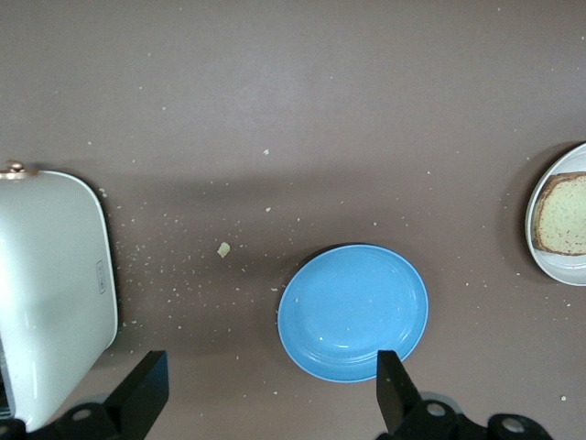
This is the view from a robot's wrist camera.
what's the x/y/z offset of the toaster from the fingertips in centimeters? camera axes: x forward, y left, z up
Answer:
(15.3, 20.4, 0.0)
